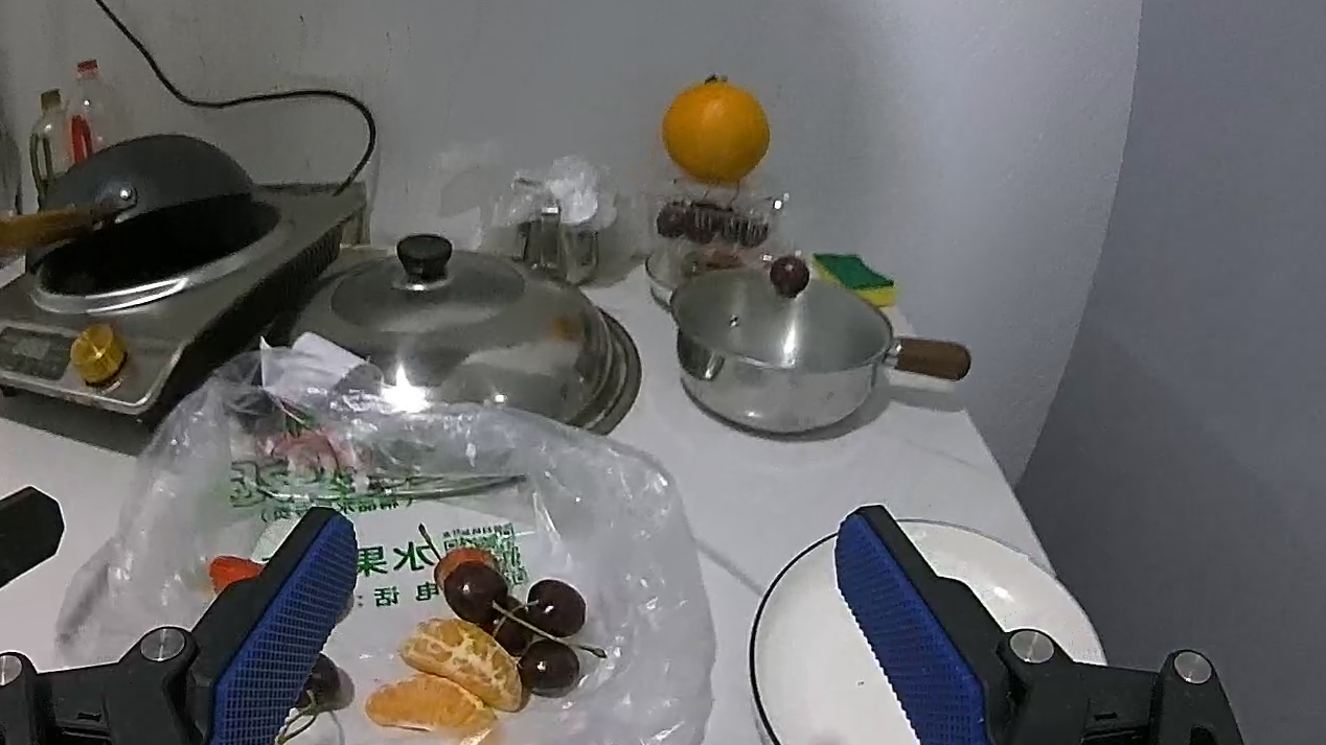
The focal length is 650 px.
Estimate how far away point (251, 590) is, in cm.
8.3
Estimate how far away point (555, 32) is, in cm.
63.5
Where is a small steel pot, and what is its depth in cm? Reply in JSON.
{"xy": [775, 369], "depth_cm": 39.9}
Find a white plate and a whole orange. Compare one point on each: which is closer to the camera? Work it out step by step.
White plate: at (833, 723), depth ≈ 22.7 cm
Whole orange: at (717, 134), depth ≈ 51.3 cm
Comparison: 22.7 < 51.3
Closer: white plate
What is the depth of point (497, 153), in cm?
70.2
